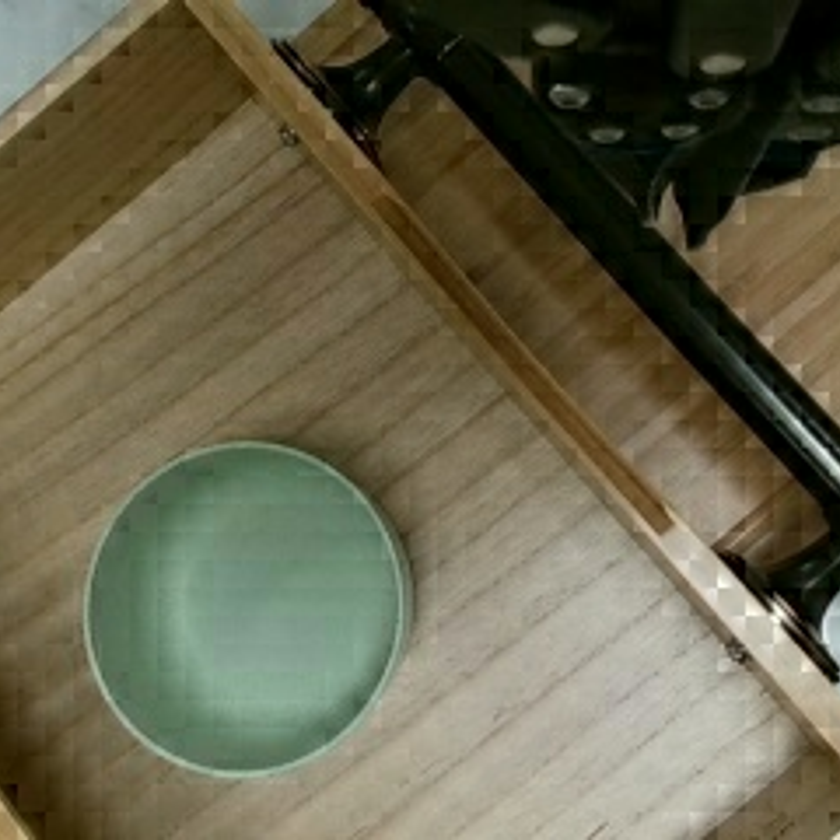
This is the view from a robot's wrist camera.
How far is the bowl located at (x=246, y=607) from the handle located at (x=691, y=323), in centimetres?
It's about 20.0 centimetres.

What's the actual width across the bowl, in centimetres?
Maybe 11.7 centimetres.

